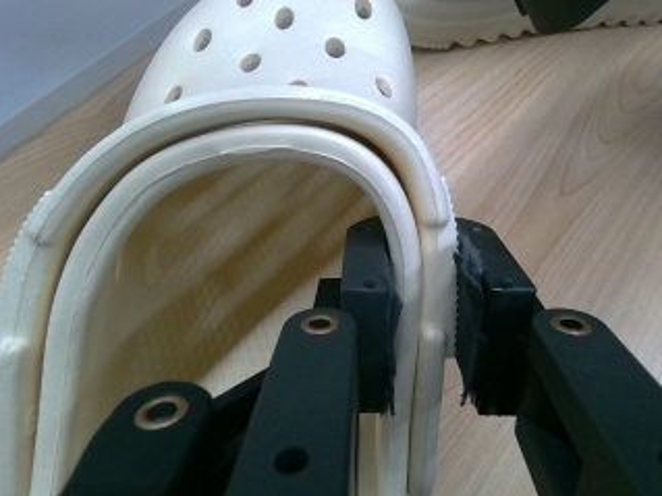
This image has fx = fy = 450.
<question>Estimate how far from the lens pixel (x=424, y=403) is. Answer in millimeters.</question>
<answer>89mm</answer>
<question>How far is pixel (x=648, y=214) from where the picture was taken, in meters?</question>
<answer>0.209m</answer>
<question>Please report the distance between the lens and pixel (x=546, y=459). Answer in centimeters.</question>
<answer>6.4cm</answer>
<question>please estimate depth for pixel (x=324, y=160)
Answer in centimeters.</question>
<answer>8.8cm</answer>
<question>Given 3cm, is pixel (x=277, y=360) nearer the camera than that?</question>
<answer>nope</answer>
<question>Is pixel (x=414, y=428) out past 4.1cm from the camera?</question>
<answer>yep</answer>
